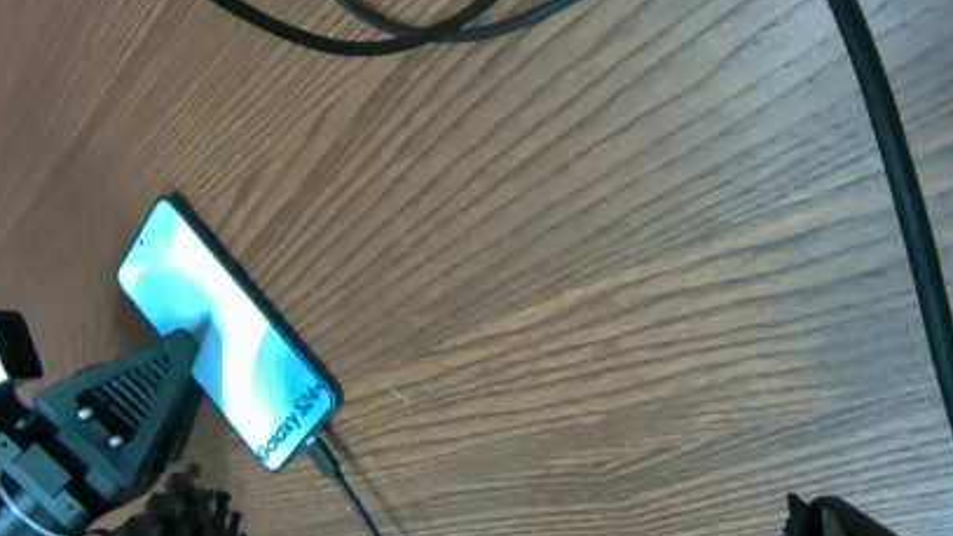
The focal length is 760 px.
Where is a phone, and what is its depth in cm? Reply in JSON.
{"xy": [263, 378], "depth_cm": 43.5}
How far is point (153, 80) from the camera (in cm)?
41.4
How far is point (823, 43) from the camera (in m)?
0.223
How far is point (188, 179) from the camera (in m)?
0.426
